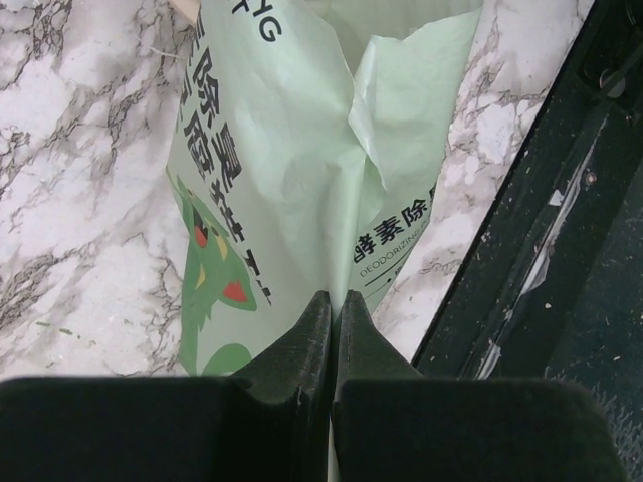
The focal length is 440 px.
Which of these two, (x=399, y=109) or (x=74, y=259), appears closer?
(x=399, y=109)

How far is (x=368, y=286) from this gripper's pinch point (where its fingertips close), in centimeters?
4.7

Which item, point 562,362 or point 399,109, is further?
point 562,362

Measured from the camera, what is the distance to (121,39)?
13.47 inches

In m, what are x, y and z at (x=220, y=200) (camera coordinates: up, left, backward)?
(0.018, 0.045, -0.200)

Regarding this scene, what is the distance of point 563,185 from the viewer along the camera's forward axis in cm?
40.9

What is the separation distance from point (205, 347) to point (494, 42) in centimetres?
36.4

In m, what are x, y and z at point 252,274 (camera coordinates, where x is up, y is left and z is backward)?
(-0.015, 0.030, -0.197)

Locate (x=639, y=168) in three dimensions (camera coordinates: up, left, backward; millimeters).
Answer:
(76, -330, -422)

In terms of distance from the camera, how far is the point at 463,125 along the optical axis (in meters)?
0.391

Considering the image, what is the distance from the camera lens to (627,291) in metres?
0.423

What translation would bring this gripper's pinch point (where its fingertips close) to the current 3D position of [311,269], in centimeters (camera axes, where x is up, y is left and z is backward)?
(1.0, 0.9, -0.9)

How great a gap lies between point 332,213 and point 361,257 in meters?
0.037

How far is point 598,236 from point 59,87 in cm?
49.0

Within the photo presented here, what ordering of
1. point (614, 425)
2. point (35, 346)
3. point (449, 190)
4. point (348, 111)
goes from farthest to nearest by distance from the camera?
point (614, 425), point (449, 190), point (35, 346), point (348, 111)

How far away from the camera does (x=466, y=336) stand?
1.298 feet

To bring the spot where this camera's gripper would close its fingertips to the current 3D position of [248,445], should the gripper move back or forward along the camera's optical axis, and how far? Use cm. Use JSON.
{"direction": "back", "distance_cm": 10.8}

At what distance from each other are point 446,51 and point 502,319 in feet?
1.032

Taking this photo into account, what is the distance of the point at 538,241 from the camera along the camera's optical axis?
1.330 ft

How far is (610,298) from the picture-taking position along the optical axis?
0.419 metres

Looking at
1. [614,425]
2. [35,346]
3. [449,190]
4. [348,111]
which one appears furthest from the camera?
[614,425]

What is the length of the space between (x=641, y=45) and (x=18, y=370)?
0.611 meters

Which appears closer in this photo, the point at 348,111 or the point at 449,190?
the point at 348,111

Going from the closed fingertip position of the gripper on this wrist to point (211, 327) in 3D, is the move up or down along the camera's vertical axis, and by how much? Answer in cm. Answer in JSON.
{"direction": "down", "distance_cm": 2.9}

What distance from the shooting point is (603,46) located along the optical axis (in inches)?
16.06

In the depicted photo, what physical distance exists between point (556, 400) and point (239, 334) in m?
0.202

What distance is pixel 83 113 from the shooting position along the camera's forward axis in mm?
339
